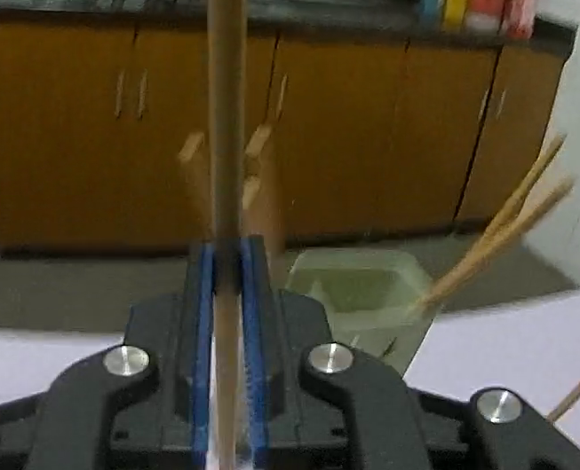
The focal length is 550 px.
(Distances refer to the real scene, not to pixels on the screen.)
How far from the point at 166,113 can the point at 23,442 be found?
1401 millimetres

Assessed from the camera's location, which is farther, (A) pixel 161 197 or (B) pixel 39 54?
(A) pixel 161 197

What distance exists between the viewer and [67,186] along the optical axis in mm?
1407

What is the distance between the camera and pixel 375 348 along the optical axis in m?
0.35

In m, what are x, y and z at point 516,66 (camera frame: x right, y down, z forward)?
(0.817, -0.555, 1.753)

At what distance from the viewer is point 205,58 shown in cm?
135.4

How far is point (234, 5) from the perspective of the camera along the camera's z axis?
0.08m

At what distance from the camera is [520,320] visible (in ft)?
1.98

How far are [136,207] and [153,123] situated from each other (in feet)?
0.85

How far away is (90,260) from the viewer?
1.58m

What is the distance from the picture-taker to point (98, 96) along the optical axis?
51.29 inches

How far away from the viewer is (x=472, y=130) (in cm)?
182.3

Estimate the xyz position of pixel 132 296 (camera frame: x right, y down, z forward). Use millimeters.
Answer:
(-432, 182, 1482)

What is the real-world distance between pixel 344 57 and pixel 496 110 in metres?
0.67

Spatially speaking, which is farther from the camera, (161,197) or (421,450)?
(161,197)

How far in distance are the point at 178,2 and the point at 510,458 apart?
1.44 m

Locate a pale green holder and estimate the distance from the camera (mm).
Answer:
(357, 292), 396 mm

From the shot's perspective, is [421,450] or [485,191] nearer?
[421,450]
